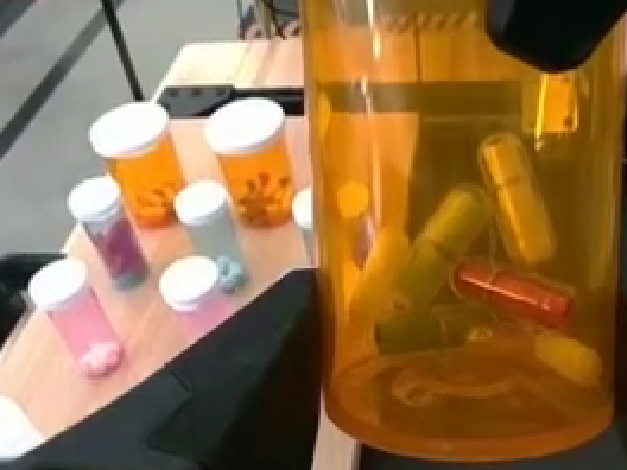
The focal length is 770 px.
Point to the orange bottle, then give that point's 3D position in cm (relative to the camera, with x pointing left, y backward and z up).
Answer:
(464, 141), at (-1.7, -8.6, 1.1)

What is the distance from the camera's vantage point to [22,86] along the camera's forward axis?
8.036ft

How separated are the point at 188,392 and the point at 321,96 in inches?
1.60

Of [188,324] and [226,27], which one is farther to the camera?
[226,27]

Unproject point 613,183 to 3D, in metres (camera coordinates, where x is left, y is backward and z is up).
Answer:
(-0.038, -0.094, 0.006)

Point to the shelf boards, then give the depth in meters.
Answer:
(269, 252), 0.453 meters

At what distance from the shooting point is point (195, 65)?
0.700m

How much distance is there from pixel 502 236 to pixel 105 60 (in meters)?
2.565

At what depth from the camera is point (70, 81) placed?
95.61 inches

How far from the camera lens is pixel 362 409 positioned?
96mm

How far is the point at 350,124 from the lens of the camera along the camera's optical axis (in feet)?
0.301

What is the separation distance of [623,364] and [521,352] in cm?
1.5

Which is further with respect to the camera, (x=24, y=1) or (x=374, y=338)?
(x=24, y=1)

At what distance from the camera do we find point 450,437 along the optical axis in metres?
0.090

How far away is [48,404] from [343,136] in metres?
0.350

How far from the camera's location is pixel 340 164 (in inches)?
3.67

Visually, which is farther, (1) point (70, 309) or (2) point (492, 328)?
(1) point (70, 309)

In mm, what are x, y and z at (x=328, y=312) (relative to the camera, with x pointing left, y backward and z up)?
(-2, -99, -10)

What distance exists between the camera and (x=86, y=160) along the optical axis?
2117 millimetres
